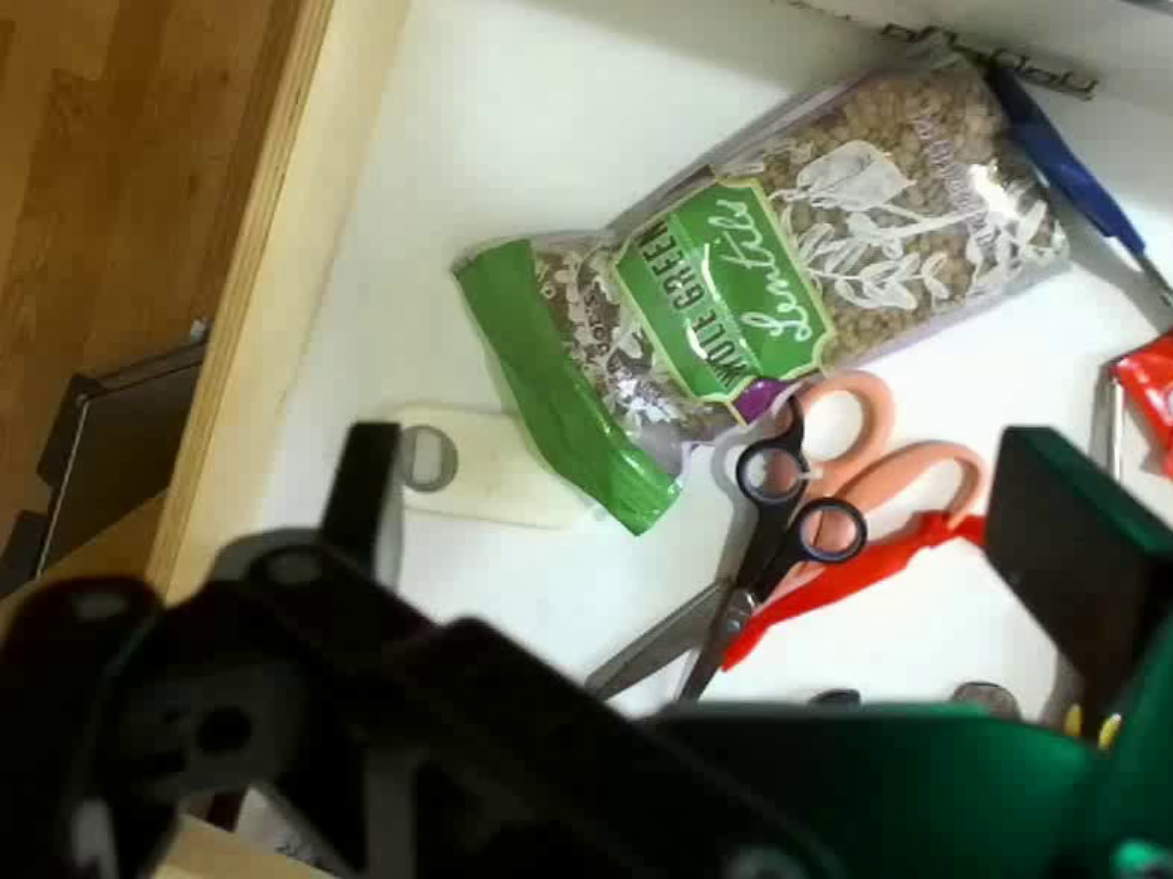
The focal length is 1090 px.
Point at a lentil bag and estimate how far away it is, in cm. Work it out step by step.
Position in the image: (759, 270)
Opposite edges: (518, 411), (1025, 158)
Size in pixels = sqrt((1025 - 518)^2 + (411 - 158)^2) = 567 px
Real size: about 21.1 cm
Depth = focal length * real size / size in pixels = 1090 * 21.1 / 567 = 40.6 cm
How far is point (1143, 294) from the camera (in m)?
0.431
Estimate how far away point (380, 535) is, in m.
0.128
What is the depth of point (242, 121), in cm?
129.3
